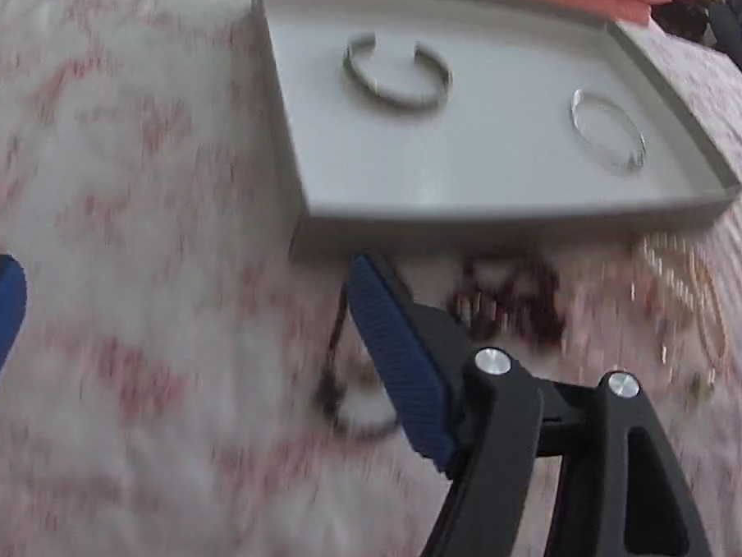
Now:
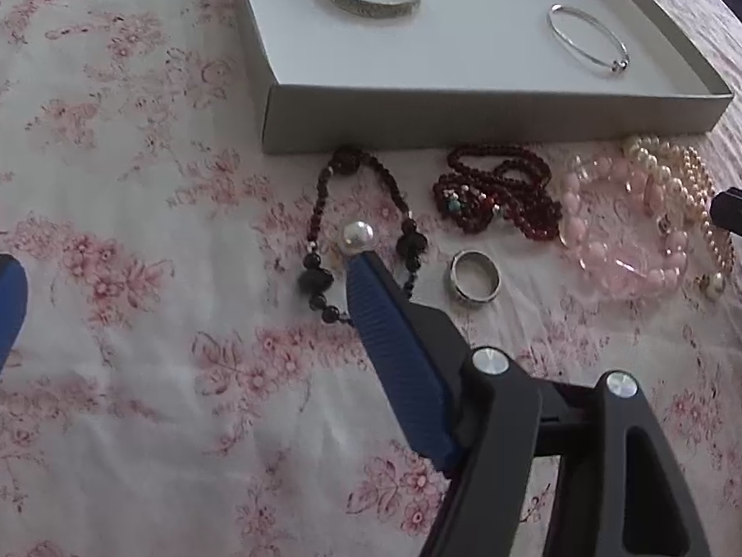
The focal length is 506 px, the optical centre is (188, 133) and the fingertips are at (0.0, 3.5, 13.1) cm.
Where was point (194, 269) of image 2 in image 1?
[216, 378]
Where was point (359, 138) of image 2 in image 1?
[381, 250]
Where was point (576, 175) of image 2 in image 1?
[584, 282]
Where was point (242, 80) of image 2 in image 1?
[270, 182]
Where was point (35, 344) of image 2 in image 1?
[63, 439]
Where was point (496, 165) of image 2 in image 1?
[509, 272]
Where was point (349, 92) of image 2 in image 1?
[377, 215]
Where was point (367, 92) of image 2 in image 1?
[394, 215]
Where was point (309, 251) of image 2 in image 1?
[326, 365]
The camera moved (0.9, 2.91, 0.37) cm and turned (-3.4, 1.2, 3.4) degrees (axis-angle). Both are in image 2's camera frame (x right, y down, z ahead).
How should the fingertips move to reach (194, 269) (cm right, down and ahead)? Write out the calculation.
In image 1: (216, 378)
Lens distortion: too large to triangulate
Estimated depth ≈ 15.8 cm
Right of the camera = (x - centre x) × depth / focal length = (194 - 188) × 15.8 / 506 = 0.2 cm
Down from the camera = (y - centre y) × depth / focal length = (269 - 133) × 15.8 / 506 = 4.2 cm
Offset = (right, down, depth) - fingertips = (0.2, 4.2, 15.8) - (0.0, 3.5, 13.1) = (0.2, 0.7, 2.7) cm
If I closed now, would that point be between the fingertips? no
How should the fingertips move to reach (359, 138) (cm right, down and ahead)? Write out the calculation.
In image 1: (381, 250)
Lens distortion: too large to triangulate
Estimated depth ≈ 18.5 cm
Right of the camera ≈ 6.5 cm
Down from the camera ≈ 0.2 cm
Offset = (right, down, depth) - fingertips = (6.5, 0.2, 18.5) - (0.0, 3.5, 13.1) = (6.5, -3.3, 5.4) cm
If I closed now, would that point be between the fingertips? no
